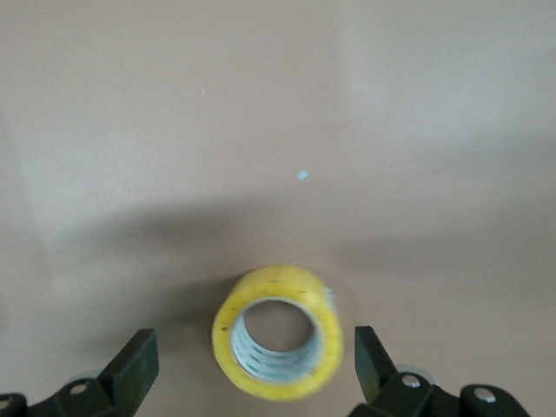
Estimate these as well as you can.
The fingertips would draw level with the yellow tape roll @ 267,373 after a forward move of 0.130 m.
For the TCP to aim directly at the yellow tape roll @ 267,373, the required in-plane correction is 0.000 m to the right and 0.106 m down.
